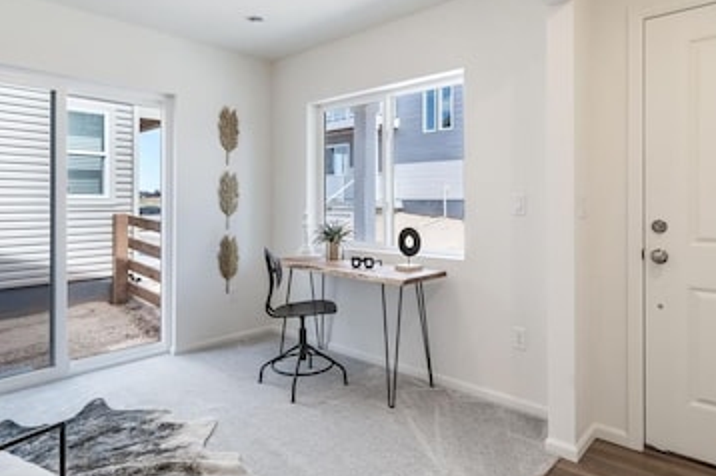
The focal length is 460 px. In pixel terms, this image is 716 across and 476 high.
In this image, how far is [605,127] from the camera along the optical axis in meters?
2.24

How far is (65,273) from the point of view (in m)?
3.35

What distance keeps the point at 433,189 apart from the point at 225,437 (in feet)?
6.42

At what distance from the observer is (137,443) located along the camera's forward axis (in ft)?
8.08

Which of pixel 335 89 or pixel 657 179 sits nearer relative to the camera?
pixel 657 179

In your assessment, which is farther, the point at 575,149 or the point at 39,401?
the point at 39,401

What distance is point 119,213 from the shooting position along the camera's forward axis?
3.69 meters

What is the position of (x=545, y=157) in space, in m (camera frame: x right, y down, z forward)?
(1.05, -0.46, 2.47)

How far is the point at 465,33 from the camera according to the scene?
9.20 feet

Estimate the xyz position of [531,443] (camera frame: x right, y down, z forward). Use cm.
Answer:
(88, 101, 239)

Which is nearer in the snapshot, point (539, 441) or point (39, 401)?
point (539, 441)

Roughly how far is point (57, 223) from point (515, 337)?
311 cm

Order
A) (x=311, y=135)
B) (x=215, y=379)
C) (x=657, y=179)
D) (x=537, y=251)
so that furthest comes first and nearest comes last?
(x=311, y=135), (x=215, y=379), (x=537, y=251), (x=657, y=179)

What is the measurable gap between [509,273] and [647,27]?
4.86 feet

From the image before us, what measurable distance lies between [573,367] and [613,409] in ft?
1.27

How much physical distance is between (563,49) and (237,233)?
305cm

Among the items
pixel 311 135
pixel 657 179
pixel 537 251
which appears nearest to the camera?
pixel 657 179

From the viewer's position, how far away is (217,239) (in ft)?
13.3

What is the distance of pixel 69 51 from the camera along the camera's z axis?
3146 millimetres

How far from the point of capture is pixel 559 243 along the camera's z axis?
221 centimetres

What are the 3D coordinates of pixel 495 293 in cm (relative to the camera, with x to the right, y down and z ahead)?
(85, 31, 282)

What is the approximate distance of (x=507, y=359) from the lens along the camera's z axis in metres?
2.80

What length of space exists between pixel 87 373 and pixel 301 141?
2354 mm
